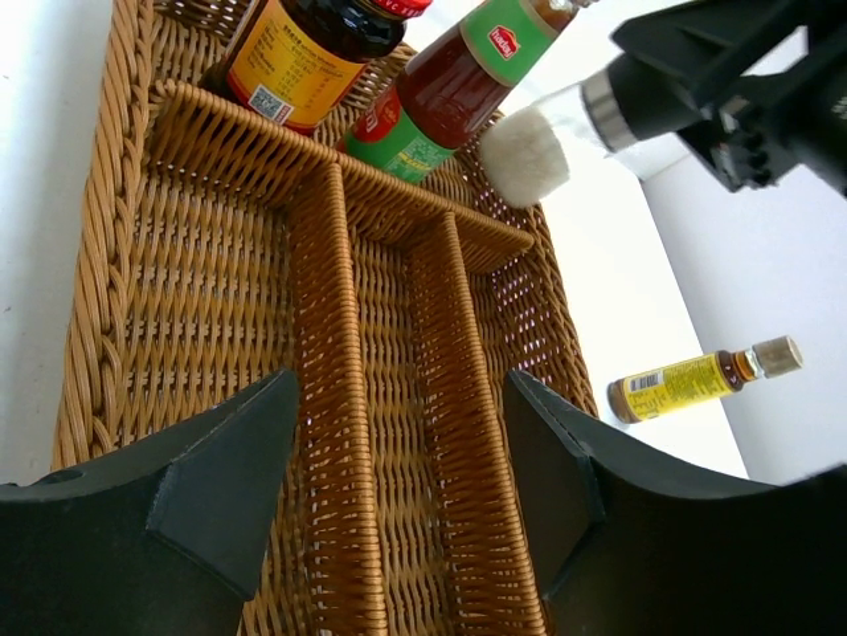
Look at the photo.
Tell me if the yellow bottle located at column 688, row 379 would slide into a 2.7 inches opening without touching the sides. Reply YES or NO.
YES.
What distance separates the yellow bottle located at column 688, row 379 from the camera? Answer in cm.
43.8 centimeters.
